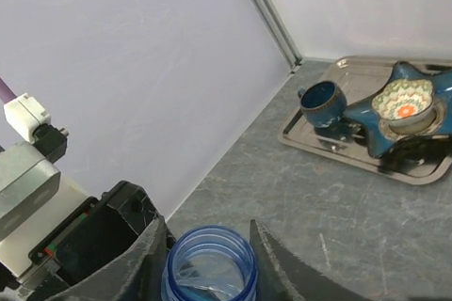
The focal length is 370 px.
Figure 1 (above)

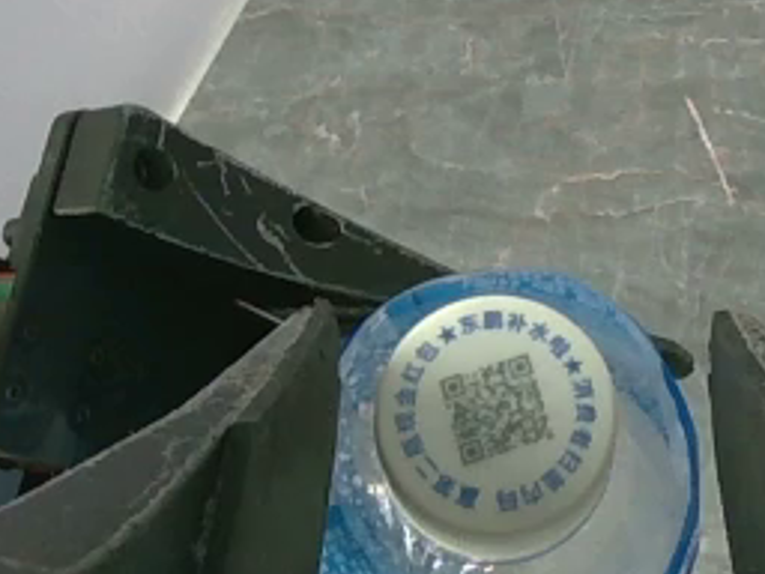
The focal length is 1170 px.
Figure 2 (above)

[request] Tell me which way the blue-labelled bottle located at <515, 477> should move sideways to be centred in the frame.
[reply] left
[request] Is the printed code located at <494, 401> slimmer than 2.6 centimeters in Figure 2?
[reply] yes
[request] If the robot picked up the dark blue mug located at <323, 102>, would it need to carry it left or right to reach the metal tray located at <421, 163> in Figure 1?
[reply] right
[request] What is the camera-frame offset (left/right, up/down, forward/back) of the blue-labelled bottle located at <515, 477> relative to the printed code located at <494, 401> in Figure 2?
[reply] right: 0.3 centimeters, then down: 0.9 centimeters, then back: 0.4 centimeters
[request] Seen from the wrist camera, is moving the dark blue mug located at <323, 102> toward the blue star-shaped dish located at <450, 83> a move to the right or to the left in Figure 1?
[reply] right
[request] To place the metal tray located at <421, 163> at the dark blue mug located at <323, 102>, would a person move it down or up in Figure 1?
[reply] up
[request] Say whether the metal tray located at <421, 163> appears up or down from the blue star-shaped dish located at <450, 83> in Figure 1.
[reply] down
